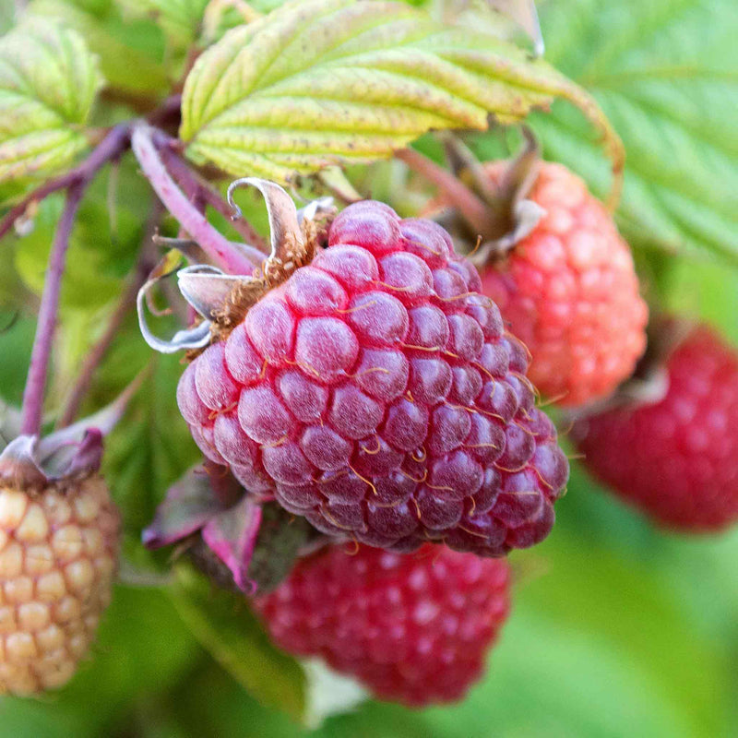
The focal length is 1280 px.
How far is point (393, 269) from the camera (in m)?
0.08
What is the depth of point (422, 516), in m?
0.08
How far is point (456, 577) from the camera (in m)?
0.11
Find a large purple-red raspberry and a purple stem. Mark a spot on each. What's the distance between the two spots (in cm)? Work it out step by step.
Large purple-red raspberry: at (382, 396), depth ≈ 7.7 cm
Purple stem: at (48, 315), depth ≈ 9.1 cm
Offset in the image plane ≈ 2.4 cm
Depth offset = 9.1 - 7.7 = 1.4 cm
Straight-line distance = √(offset in the image plane² + depth offset²) = √(2.4² + 1.4²) = 2.8 cm
